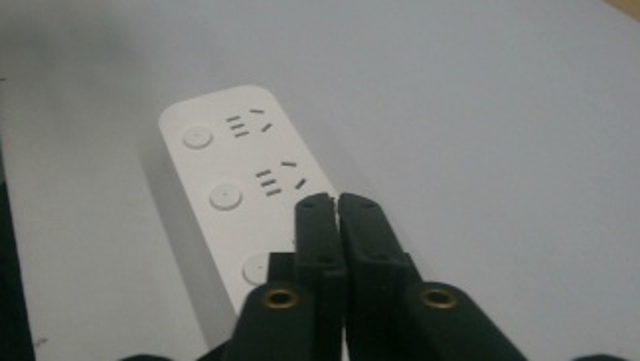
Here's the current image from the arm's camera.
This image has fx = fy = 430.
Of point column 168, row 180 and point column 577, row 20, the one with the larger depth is point column 577, row 20.
